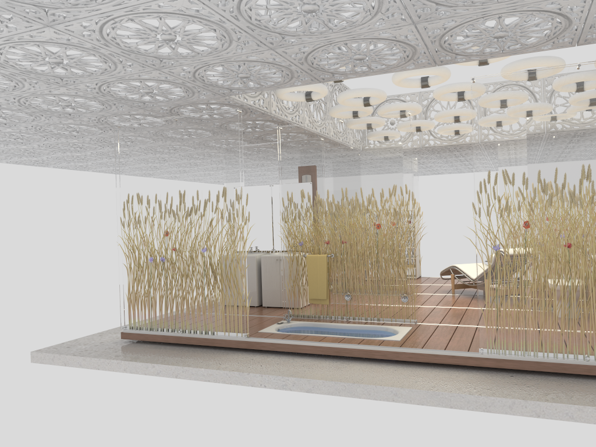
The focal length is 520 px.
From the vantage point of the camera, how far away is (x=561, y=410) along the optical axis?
3985 millimetres

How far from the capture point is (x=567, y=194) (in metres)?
4.55

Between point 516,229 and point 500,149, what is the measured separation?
2.45ft

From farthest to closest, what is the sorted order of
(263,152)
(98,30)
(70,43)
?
1. (263,152)
2. (70,43)
3. (98,30)

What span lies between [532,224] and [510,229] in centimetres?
18

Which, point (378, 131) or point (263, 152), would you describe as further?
point (263, 152)

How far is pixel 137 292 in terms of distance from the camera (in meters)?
6.43

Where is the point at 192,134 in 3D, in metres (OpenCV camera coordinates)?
(-1.24, -1.04, 6.08)

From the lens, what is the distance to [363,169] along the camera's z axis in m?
6.56

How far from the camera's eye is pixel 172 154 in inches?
244

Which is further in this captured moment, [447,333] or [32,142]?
[32,142]

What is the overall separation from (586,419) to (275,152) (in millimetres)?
5813

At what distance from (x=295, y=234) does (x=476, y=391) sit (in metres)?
3.28

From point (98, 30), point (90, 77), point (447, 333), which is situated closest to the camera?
point (98, 30)

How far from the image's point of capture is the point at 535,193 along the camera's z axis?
465cm

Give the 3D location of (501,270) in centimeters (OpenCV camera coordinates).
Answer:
(188, 44, 477)

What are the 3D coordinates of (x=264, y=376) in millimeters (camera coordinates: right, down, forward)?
(-324, 1485, 4997)

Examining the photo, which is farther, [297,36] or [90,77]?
[90,77]

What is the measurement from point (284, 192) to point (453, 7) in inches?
147

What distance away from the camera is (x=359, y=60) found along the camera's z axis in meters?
4.88

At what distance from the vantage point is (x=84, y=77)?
5.07 metres

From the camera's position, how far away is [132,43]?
4223 millimetres

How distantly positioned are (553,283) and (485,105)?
1.73 m
